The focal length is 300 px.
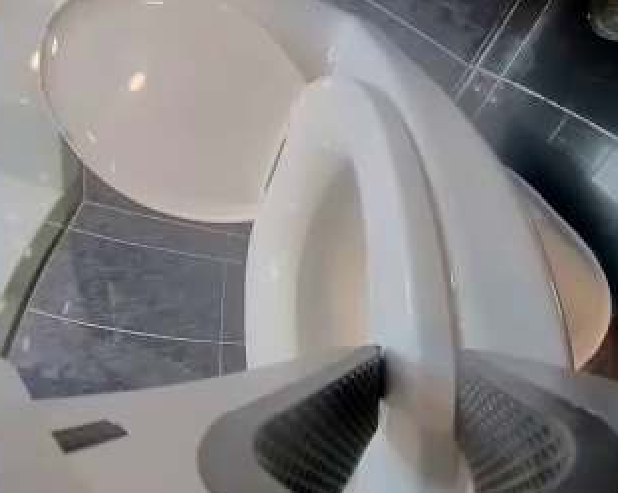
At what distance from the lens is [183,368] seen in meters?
0.611

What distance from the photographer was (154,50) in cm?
37.0

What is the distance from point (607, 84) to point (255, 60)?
54.7cm

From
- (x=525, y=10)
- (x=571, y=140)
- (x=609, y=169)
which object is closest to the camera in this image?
(x=609, y=169)

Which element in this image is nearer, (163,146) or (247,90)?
(247,90)

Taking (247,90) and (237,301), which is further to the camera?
(237,301)

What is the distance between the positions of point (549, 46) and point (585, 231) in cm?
39.5

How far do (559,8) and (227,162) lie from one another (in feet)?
2.330

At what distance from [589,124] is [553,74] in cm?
14.4

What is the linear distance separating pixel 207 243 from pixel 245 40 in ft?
1.966

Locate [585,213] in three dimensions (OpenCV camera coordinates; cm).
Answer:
(40.8, -3.7, 32.1)

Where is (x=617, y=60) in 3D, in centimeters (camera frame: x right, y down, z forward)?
(47.3, -29.8, 24.9)

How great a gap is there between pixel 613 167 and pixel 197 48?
61.9 centimetres

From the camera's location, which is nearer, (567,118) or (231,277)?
(567,118)

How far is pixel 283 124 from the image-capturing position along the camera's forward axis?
40.5 centimetres

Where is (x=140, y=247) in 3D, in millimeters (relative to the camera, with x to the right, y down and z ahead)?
(-421, 10, 762)

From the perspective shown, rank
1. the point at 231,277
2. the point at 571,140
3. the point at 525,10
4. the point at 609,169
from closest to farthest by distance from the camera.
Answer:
the point at 609,169, the point at 571,140, the point at 525,10, the point at 231,277

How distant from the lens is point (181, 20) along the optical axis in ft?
1.106

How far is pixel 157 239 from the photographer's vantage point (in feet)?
2.627

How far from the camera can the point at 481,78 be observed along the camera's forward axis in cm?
55.2

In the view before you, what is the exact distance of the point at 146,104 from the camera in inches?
16.67

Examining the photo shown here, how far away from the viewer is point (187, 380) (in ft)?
1.962

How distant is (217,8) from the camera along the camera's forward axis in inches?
12.57
